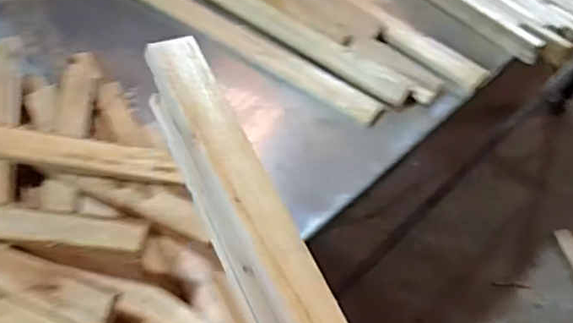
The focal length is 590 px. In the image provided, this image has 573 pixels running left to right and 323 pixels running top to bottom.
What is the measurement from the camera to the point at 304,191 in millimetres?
767

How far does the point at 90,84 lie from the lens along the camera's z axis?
800 millimetres

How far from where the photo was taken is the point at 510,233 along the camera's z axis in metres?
1.467

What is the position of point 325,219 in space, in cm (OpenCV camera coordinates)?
(5.0, 7.4, 75.7)

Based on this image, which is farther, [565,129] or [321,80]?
[565,129]

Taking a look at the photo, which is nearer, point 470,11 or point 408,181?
point 470,11

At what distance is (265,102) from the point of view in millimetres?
841

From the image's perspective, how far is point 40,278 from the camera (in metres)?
0.576

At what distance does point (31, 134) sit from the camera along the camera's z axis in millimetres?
679

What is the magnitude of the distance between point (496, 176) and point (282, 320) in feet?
4.002

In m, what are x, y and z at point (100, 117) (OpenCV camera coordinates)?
(-0.241, -0.057, 0.778)

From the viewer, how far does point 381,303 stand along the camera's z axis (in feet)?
4.351

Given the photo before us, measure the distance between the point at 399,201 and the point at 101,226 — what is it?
980 mm

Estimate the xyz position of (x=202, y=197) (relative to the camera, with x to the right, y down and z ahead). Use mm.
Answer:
(-65, 27, 457)

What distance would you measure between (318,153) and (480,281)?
2.458ft

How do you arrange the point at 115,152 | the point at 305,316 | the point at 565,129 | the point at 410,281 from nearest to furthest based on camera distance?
the point at 305,316
the point at 115,152
the point at 410,281
the point at 565,129

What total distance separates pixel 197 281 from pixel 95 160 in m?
0.179

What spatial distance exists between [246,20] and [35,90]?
1.051 ft

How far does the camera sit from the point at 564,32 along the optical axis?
0.880 meters

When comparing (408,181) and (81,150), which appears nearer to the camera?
(81,150)

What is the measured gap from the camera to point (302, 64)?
87.2cm

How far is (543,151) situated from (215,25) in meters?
0.990

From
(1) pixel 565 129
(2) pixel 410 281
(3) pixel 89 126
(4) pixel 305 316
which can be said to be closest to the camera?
(4) pixel 305 316
